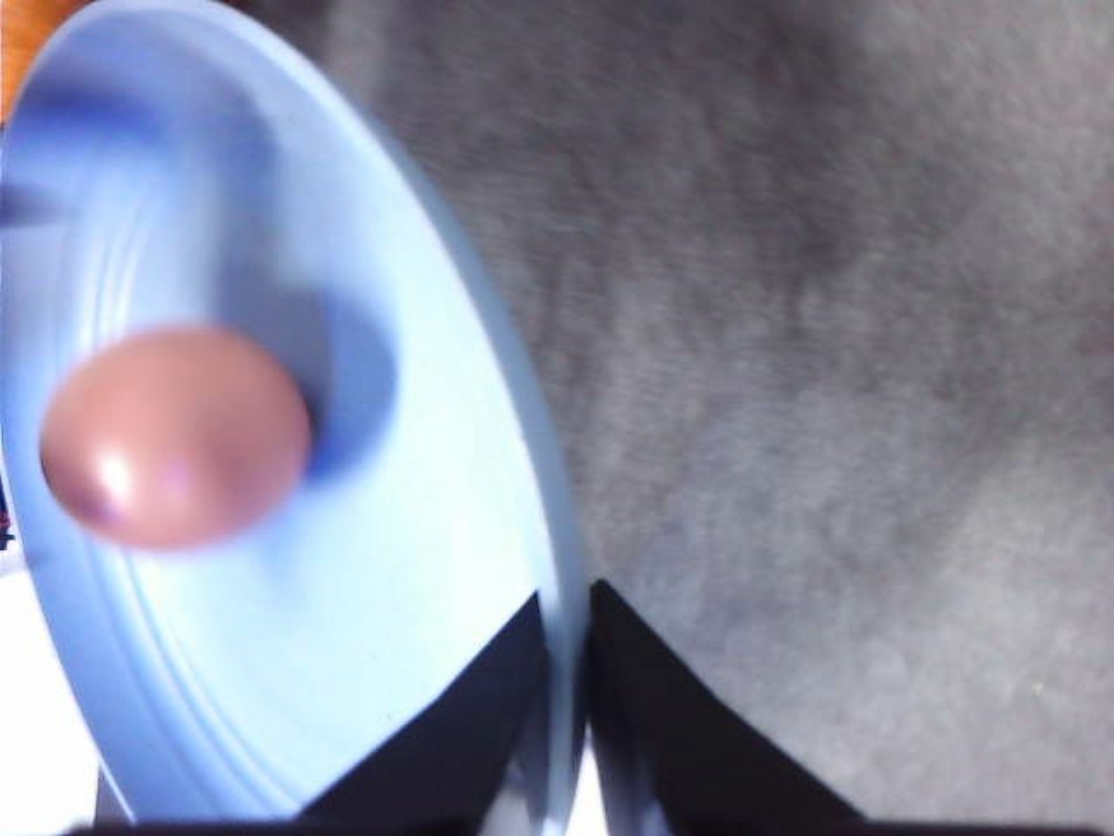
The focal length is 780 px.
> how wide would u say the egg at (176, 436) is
Best guess: 53 mm.
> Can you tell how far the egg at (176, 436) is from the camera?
The egg at (176, 436) sits about 153 mm away.
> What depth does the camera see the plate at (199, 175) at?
Roughly 163 mm from the viewpoint.
